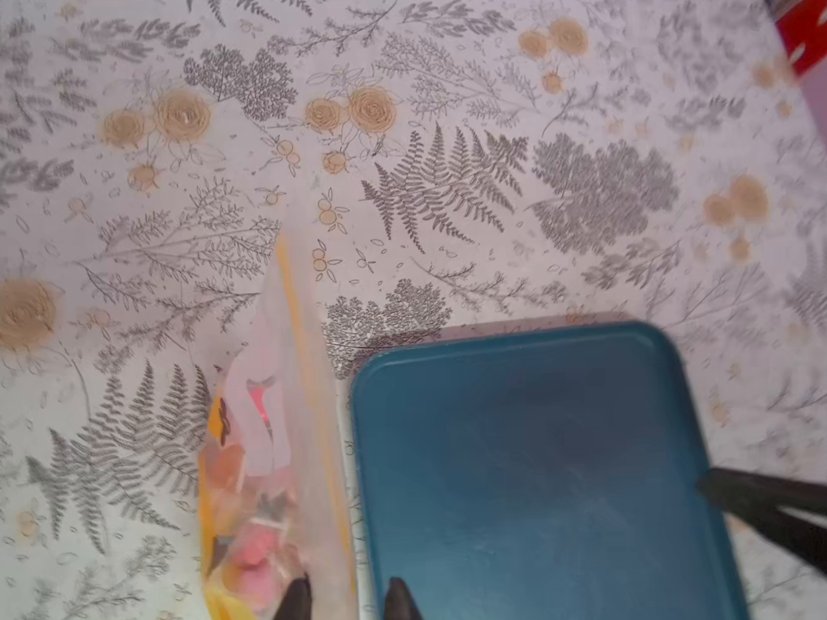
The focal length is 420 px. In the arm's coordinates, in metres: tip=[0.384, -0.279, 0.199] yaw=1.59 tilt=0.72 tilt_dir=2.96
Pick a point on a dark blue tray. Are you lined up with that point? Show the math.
Dark blue tray: pixel (551, 535)
Where the gripper would land if it went straight down: (303, 509)
Offset right in the image ≈ 0.167 m
Offset up in the image ≈ -0.019 m
Image right, in the arm's axes = (cos(yaw), sin(yaw)) = (cos(1.59), sin(1.59)) = (-0.019, 1.000)
Image up, in the arm's axes = (-sin(yaw), cos(yaw)) = (-1.000, -0.019)
Move = offset right × image right + offset up × image up = 0.167 × (-0.019, 1.000) + (-0.019) × (-1.000, -0.019) = (0.016, 0.167) m
Target = tip + move = (0.384, -0.279) + (0.016, 0.167) = (0.400, -0.112) m
Distance to move = √(0.016² + 0.167²) = 0.168 m
Lined up (within 0.02 m)? 0.168 ≥ 0.02, so no
